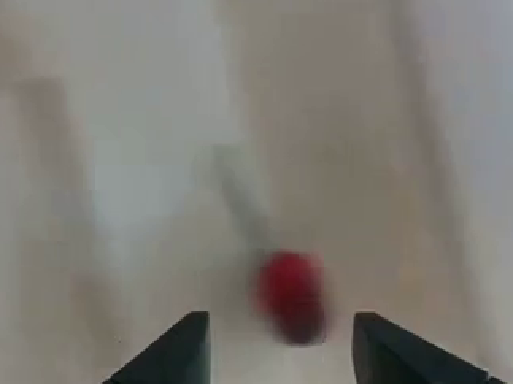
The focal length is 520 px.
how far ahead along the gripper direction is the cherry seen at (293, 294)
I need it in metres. 0.028
